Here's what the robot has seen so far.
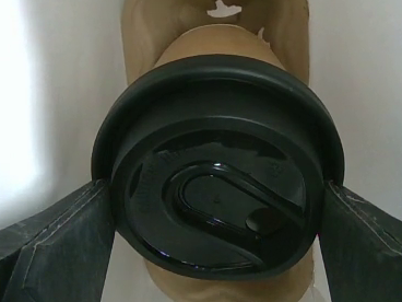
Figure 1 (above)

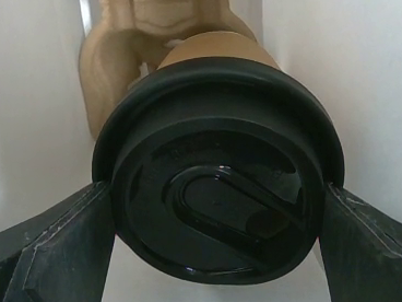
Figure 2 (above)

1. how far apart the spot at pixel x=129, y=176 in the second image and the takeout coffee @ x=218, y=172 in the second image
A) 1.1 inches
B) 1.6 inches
A
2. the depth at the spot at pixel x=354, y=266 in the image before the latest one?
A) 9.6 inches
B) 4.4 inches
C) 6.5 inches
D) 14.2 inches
B
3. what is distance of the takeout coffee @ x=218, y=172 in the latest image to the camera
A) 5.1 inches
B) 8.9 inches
A
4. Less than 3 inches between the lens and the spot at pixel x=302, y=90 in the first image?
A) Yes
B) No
B
